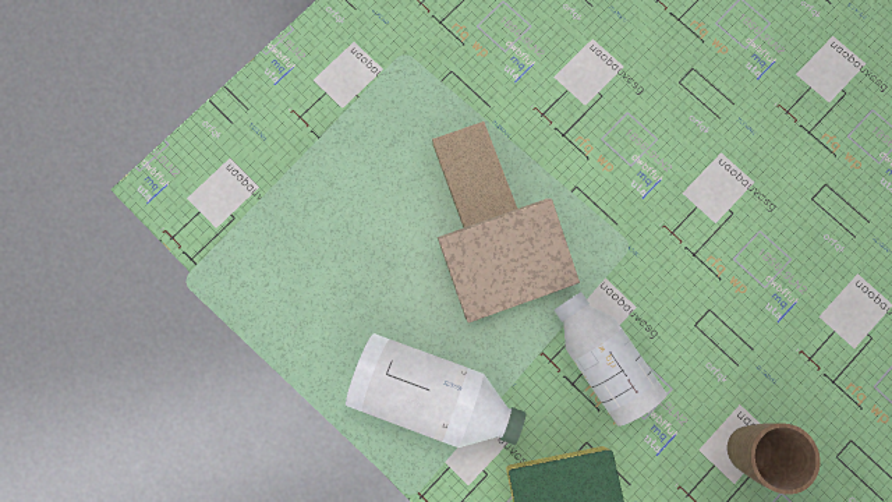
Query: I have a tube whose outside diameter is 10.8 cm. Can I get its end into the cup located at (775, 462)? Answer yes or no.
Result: No
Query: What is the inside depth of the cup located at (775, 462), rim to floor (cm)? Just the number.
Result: 6.8
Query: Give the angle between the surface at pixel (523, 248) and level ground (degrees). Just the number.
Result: 15
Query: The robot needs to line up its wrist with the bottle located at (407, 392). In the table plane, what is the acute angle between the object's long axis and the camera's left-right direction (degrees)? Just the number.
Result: 20
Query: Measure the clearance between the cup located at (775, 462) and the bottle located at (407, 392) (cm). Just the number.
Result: 18.4
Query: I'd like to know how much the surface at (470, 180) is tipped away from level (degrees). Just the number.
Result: 0
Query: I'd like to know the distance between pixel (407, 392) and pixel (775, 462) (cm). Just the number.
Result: 33.7
